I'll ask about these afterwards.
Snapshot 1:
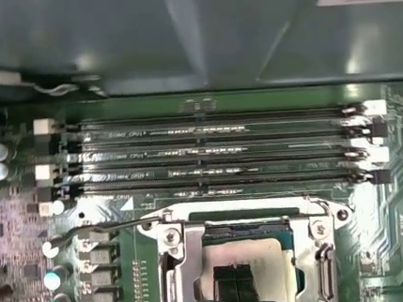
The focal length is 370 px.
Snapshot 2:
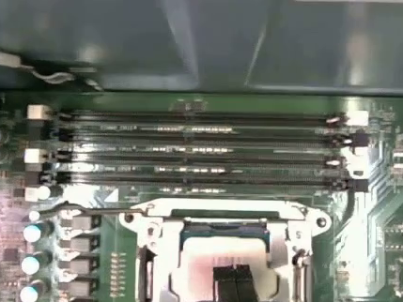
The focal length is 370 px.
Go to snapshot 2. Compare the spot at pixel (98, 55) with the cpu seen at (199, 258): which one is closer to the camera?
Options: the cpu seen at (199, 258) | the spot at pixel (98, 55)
the spot at pixel (98, 55)
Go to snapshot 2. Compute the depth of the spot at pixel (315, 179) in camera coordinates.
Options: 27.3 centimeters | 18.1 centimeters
18.1 centimeters
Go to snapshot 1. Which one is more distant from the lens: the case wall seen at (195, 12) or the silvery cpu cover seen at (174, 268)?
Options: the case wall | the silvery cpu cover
the silvery cpu cover
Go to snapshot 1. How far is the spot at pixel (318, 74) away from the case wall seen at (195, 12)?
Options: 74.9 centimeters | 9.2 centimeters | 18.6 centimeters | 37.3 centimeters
9.2 centimeters
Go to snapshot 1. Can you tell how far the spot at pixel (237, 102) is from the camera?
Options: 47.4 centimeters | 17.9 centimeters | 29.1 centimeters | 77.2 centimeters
17.9 centimeters
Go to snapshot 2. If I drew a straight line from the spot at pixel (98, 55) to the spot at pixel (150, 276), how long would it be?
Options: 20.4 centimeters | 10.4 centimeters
10.4 centimeters
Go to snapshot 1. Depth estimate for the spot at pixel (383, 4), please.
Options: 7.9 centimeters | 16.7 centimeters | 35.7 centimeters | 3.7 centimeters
7.9 centimeters
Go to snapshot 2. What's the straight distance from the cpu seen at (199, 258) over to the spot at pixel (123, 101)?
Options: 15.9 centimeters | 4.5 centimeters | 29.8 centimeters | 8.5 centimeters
8.5 centimeters
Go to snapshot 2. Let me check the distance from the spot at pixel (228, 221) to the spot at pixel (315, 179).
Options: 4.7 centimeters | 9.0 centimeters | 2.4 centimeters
4.7 centimeters
